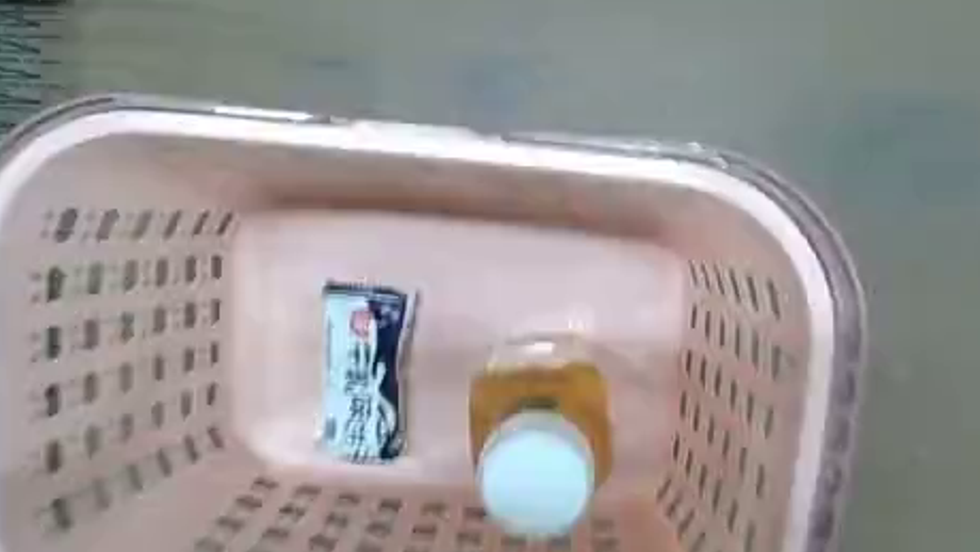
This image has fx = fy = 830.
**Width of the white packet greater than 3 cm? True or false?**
True

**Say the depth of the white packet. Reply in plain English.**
The white packet is at a depth of 41.8 cm.

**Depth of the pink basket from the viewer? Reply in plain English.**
The camera's distance to the pink basket comes out to 34.3 cm.

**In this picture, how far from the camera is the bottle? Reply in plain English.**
The bottle sits 27.7 cm from the camera.

